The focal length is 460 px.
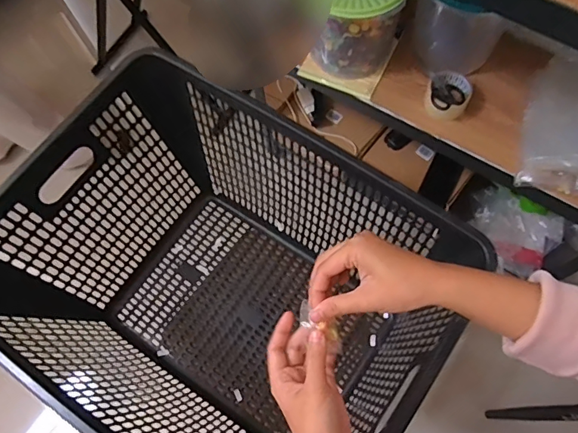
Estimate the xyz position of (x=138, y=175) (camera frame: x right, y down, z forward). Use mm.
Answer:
(-244, -63, 777)

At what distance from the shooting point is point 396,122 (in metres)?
0.991

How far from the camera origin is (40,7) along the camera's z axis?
94.63 inches

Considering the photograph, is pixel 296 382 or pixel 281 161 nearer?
pixel 296 382

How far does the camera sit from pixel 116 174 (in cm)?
74.3

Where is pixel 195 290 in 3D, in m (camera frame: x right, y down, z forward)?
(-0.171, 0.140, 0.852)

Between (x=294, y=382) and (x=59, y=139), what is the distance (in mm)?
474

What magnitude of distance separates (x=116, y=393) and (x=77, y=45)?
2.418 m

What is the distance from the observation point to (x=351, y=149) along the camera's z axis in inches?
50.73

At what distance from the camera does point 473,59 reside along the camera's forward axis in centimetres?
98.4

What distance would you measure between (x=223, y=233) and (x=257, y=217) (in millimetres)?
75

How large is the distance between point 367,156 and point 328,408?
0.980 metres

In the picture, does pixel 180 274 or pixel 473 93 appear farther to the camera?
pixel 473 93

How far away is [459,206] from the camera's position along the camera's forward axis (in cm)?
123.2

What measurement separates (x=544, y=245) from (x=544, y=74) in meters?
0.466

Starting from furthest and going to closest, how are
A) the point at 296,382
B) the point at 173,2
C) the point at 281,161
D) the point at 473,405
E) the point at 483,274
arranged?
the point at 173,2, the point at 473,405, the point at 281,161, the point at 296,382, the point at 483,274

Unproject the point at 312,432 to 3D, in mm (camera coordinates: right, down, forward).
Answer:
(19, 174, 350)

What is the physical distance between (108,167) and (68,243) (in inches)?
5.21

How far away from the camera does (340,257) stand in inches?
14.68

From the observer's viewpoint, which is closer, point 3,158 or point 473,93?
point 473,93

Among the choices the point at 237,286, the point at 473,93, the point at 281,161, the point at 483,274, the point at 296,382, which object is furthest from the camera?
the point at 473,93

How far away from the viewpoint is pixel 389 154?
4.114 ft

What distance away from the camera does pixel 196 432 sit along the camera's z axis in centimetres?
63.3
